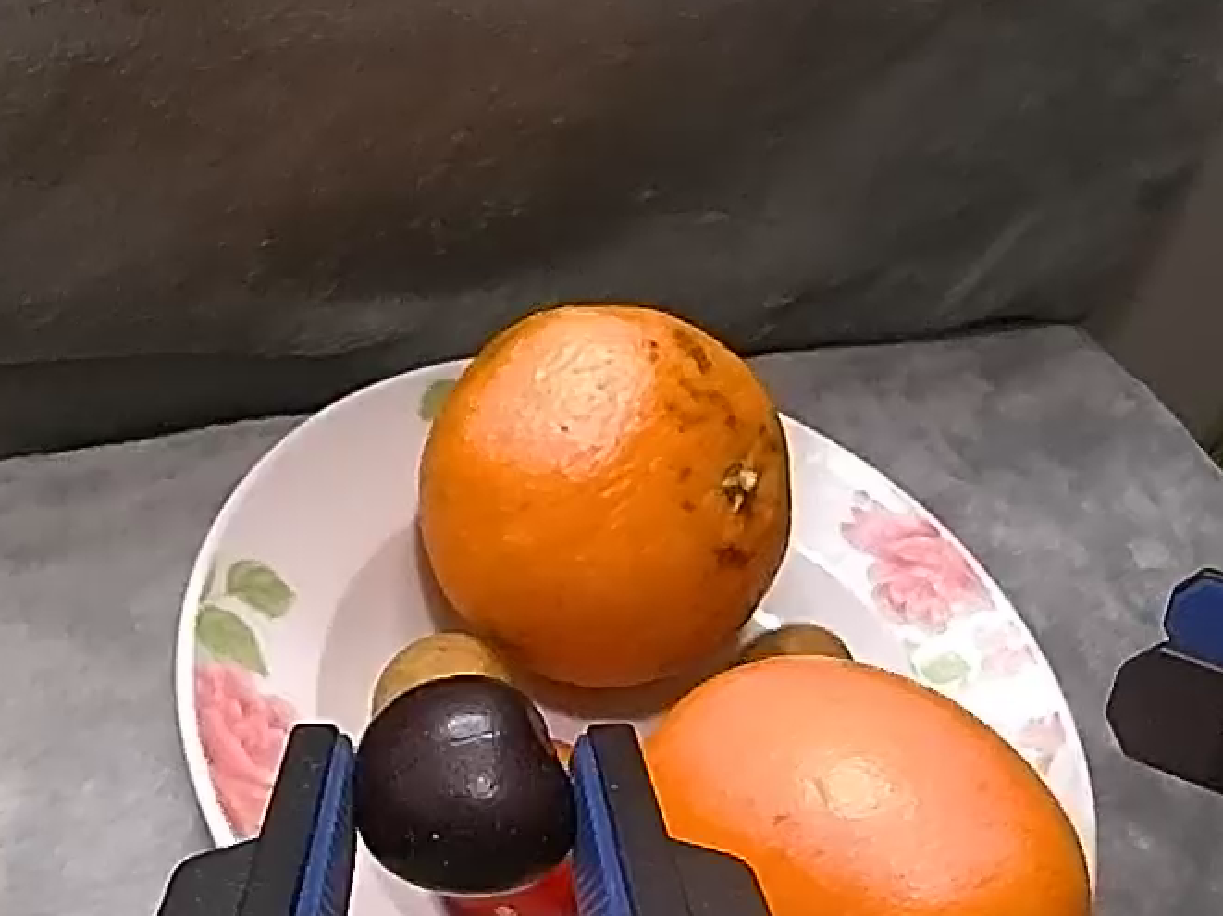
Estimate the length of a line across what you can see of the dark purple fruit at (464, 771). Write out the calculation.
True size ~ 2.3 cm
Edges: (464, 676), (464, 892)
Size in the image = 892 - 676 = 216 px
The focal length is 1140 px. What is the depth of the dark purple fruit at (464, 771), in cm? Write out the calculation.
Distance = focal length * true size / size in the image = 1140 * 2.3 / 216 = 12.1 cm
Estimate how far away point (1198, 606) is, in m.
0.184
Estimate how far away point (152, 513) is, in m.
0.235
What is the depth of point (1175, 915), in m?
0.213
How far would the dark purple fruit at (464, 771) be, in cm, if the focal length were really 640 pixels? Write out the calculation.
Distance = focal length * true size / size in the image = 640 * 2.3 / 216 = 6.8 cm
